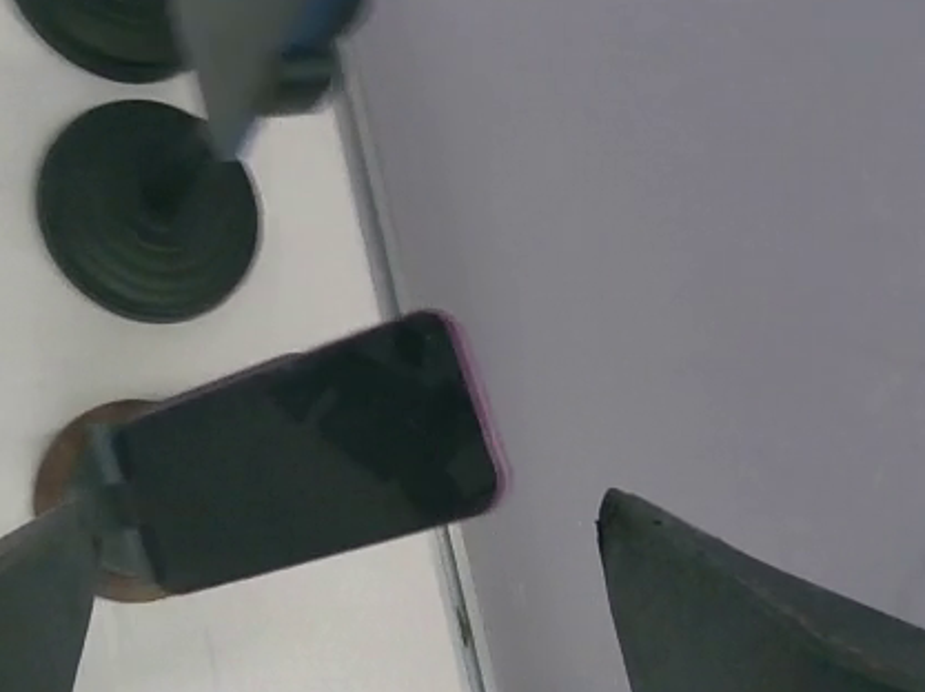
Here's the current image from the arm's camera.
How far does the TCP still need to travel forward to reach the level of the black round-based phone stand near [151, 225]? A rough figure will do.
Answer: The black round-based phone stand near [151, 225]: 10 inches.
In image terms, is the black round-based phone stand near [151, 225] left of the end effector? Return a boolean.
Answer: True
